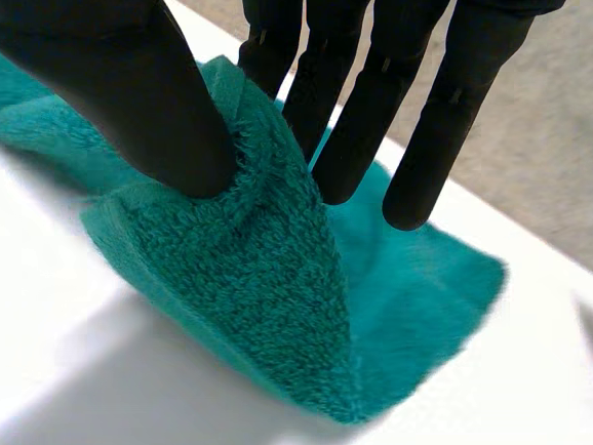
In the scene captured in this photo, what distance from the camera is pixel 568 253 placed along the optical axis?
61.9cm

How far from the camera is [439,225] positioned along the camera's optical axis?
1.430 ft

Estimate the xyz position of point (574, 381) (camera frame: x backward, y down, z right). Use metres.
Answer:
(-0.306, 0.118, 0.205)

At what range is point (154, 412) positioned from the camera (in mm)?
161

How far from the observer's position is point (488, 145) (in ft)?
2.06

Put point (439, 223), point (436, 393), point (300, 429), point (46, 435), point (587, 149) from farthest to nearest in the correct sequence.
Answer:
point (587, 149) > point (439, 223) > point (436, 393) > point (300, 429) > point (46, 435)

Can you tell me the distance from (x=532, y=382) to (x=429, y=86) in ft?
1.59

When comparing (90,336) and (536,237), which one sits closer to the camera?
(90,336)

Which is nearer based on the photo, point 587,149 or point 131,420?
point 131,420

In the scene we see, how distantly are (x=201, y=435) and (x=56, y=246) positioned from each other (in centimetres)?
11.0

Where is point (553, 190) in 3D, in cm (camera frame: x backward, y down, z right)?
(-60.7, -4.8, 37.9)

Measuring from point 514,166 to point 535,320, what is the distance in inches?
13.26

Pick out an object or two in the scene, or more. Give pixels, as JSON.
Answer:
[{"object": "towel", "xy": [254, 282]}]

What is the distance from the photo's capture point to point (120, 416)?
15.5 centimetres

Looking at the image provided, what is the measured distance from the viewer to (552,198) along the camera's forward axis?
2.003ft

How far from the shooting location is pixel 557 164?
0.60m

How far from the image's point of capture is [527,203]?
24.65 inches

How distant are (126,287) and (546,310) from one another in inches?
14.87
